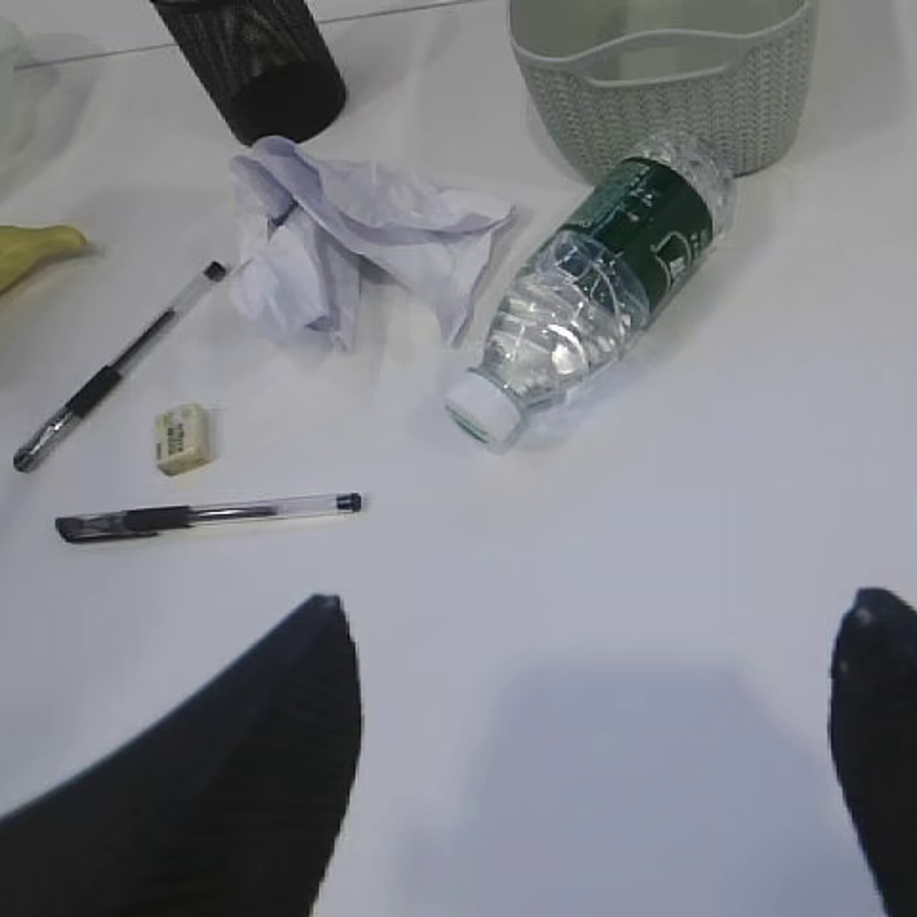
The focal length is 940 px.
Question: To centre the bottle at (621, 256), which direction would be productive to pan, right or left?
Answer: Right

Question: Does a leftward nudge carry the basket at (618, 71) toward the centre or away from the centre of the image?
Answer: Toward the centre

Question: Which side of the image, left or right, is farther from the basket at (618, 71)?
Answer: Left

